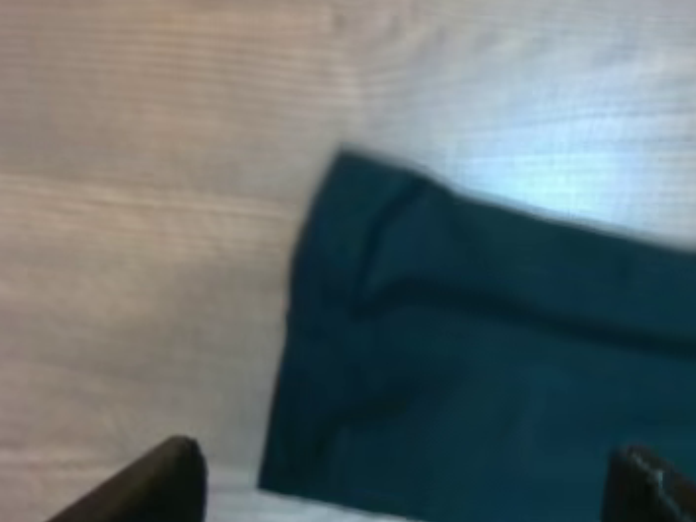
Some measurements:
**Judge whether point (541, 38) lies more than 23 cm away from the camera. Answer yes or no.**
yes

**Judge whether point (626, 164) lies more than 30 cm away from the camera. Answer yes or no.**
yes

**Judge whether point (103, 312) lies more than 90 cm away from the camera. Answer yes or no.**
no

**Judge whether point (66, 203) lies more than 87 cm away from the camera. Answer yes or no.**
no

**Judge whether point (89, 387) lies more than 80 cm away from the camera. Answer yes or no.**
no

